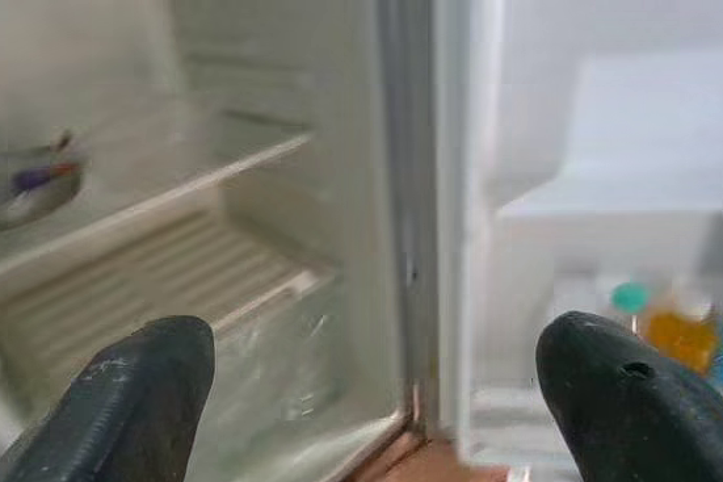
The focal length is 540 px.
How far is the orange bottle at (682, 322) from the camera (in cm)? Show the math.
Physical size ≈ 6.3 cm
Edges: (661, 310), (718, 343)
Size in pixels = √((718 − 661)² + (343 − 310)²) = 66 px
Depth = focal length × physical size ÷ size in pixels = 540 × 6.3 ÷ 66 = 51.5 cm
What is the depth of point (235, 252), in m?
0.684
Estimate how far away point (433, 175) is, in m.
0.493
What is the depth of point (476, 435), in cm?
60.5
